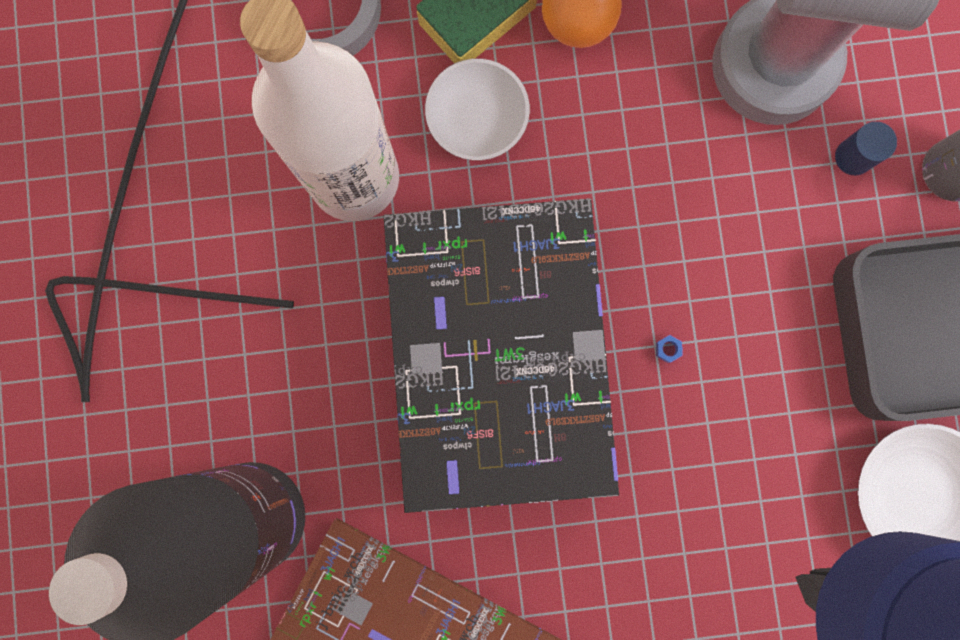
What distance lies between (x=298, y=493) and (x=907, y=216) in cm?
54.7

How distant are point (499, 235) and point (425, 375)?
119mm

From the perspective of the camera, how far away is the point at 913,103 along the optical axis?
767mm

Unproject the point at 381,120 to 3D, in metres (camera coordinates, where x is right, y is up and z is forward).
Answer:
(-0.068, 0.137, 0.630)

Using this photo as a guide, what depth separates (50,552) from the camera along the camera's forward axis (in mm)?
730

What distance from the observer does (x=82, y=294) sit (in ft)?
2.466

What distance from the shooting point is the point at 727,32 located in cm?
73.9

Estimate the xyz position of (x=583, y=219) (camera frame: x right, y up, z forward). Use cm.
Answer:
(7.8, 7.6, 69.0)

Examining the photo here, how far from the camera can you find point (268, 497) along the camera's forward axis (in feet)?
2.088

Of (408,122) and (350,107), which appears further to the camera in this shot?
(408,122)

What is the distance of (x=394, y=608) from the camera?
2.344ft

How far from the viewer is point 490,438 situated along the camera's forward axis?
0.673m

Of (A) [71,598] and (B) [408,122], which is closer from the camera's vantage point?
(A) [71,598]

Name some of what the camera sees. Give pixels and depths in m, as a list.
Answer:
- box (499, 356): 0.680 m

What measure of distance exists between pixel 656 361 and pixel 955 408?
0.229 meters

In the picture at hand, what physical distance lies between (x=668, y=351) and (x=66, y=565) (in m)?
0.480

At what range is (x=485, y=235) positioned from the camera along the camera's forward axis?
68.9 centimetres

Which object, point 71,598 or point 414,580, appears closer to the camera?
point 71,598
